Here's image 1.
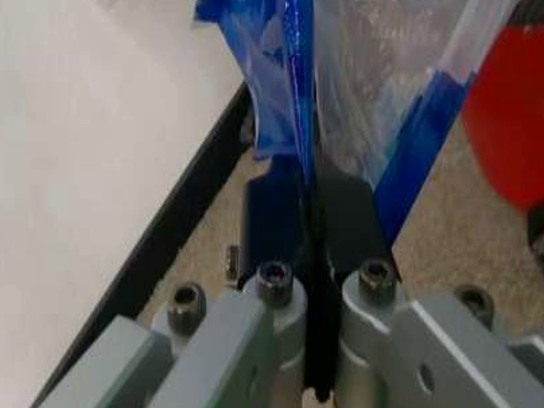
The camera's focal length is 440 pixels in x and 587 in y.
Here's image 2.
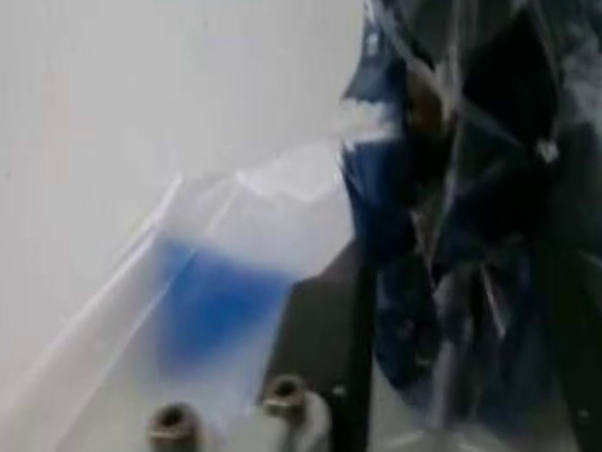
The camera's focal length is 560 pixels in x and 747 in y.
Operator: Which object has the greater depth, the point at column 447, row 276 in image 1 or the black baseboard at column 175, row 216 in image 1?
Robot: black baseboard at column 175, row 216 in image 1
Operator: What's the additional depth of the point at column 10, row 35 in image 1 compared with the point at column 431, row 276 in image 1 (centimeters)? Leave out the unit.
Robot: 5.7
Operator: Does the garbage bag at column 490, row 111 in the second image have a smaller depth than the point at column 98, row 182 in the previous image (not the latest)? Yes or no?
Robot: Yes.
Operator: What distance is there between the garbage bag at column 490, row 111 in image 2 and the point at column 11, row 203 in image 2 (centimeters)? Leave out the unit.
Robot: 22.5
